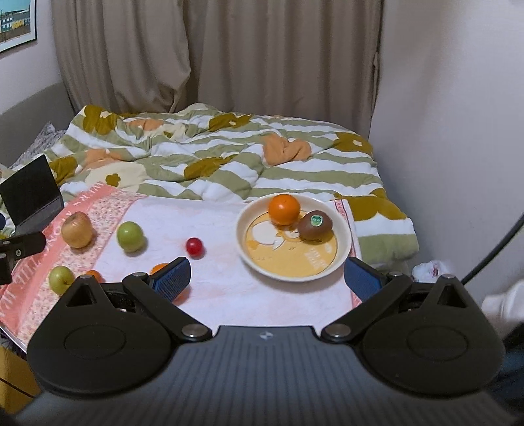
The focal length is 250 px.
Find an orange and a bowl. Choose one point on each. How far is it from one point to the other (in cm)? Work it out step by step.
Orange: at (284, 207), depth ≈ 43.5 cm
Bowl: at (257, 207), depth ≈ 46.4 cm
Difference in the image plane ≈ 4.9 cm
Depth difference = 46.4 - 43.5 = 2.9 cm
Distance = √(difference in the image plane² + depth difference²) = √(4.9² + 2.9²) = 5.7 cm
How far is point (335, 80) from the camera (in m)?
1.342
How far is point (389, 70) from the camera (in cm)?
102.4
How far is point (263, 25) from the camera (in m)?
1.145
